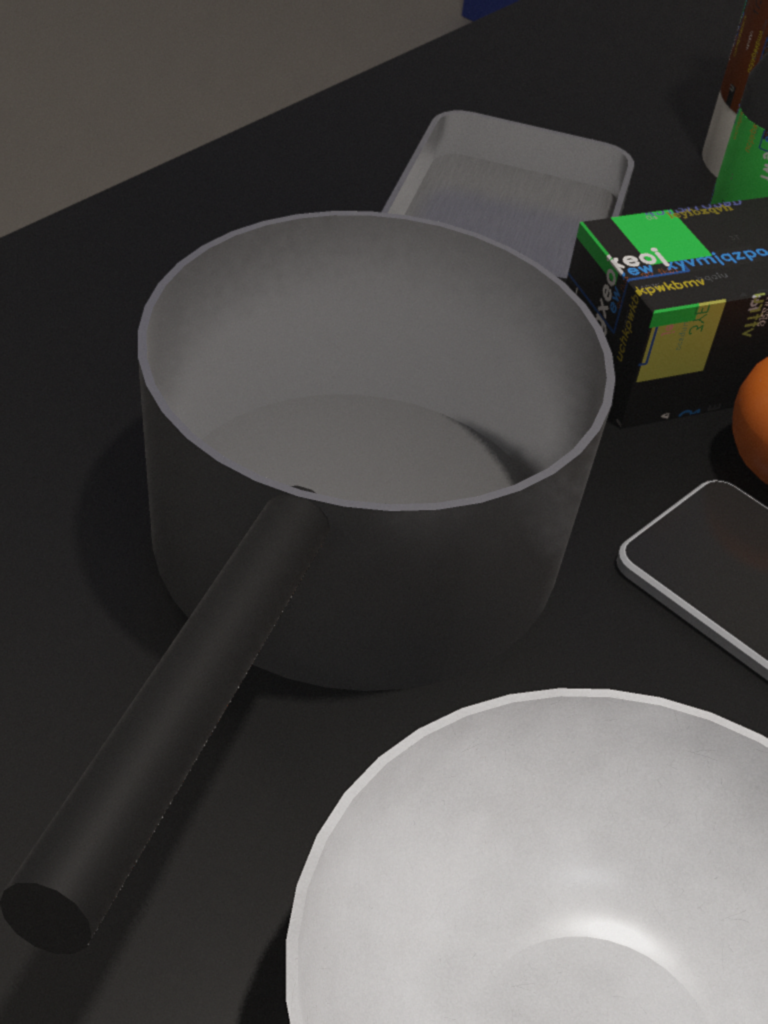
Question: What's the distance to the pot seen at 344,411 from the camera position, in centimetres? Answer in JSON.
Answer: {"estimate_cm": 59.5}

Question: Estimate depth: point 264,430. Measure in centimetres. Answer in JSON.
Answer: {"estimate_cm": 58.1}

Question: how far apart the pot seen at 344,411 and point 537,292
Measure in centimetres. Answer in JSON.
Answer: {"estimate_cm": 10.9}

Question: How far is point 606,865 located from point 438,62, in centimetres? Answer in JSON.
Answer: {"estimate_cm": 56.8}

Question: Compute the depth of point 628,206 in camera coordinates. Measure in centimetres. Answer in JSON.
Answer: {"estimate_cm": 74.6}

